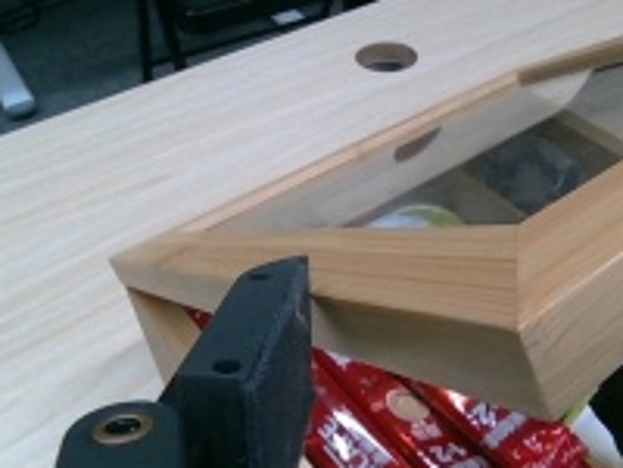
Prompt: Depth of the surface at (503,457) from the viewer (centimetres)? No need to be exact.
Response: 19 centimetres

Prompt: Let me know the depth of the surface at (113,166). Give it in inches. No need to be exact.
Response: 18 inches

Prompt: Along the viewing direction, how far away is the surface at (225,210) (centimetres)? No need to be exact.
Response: 29 centimetres

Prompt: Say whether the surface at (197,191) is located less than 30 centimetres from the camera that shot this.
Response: No

